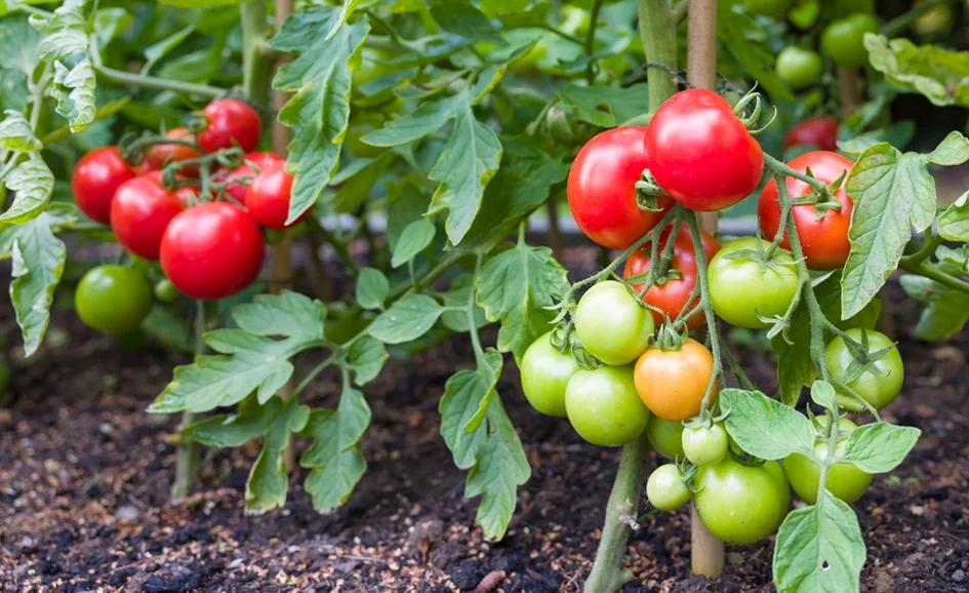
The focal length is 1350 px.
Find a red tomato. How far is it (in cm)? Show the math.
Pixel: (702, 152)
Endpoints: (665, 102), (739, 200)
Apparent span = √((739 - 665)² + (200 - 102)²) = 123 px
Physical span ≈ 7.0 cm
Distance = focal length × physical span / apparent span = 1350 × 7.0 / 123 = 76.8 cm
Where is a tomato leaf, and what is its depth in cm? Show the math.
Pixel: (316, 96)
Endpoints: (297, 218), (322, 6)
Apparent span = √((322 - 297)² + (218 - 6)²) = 213 px
Physical span ≈ 14.3 cm
Distance = focal length × physical span / apparent span = 1350 × 14.3 / 213 = 90.6 cm
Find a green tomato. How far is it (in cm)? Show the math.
Pixel: (751, 283)
Endpoints: (710, 286), (799, 280)
Apparent span = √((799 - 710)² + (286 - 280)²) = 89 px
Physical span ≈ 5.1 cm
Distance = focal length × physical span / apparent span = 1350 × 5.1 / 89 = 77.4 cm
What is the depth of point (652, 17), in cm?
89.3
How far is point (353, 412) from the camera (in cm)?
99.3
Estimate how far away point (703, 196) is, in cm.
77.2
